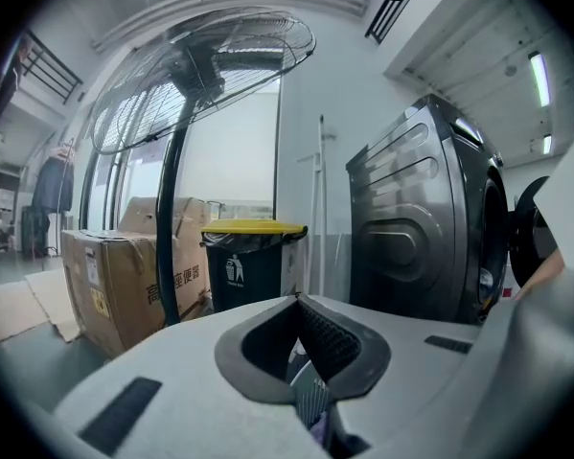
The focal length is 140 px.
The depth of the spot at (264,150) is 117.6 cm.
The distance from the camera to the spot at (411,271) is 30.2 cm.
The spot at (410,266) appears at a camera distance of 30.7 cm.
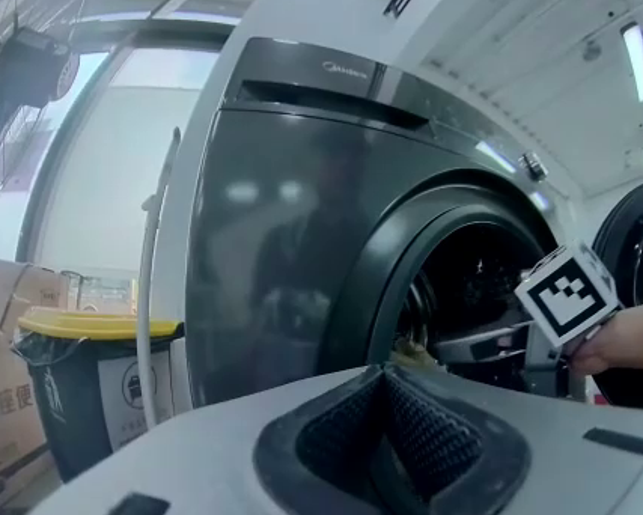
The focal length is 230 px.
The depth of the spot at (408,70) is 147.0 cm.
The distance from the camera to the spot at (544,128) is 190.4 cm.
The spot at (318,222) appears at a camera distance of 14.8 cm.
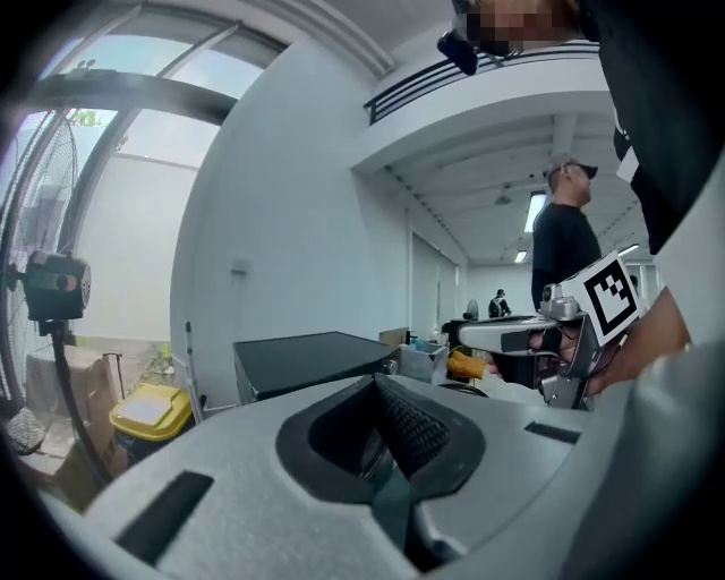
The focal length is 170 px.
The depth of the spot at (273,168) is 97.7 cm.
The distance from the camera to the spot at (346,167) is 146.7 cm.
The spot at (279,384) appears at a camera distance of 37.6 cm.
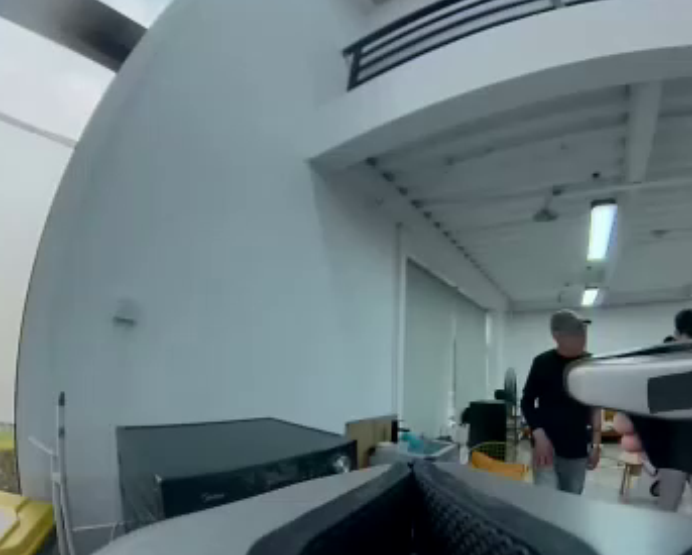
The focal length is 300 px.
The depth of the spot at (168,196) is 130.0 cm.
The distance from the camera to the spot at (271,128) is 177.8 cm.
The spot at (352,51) appears at a camera distance of 235.1 cm.
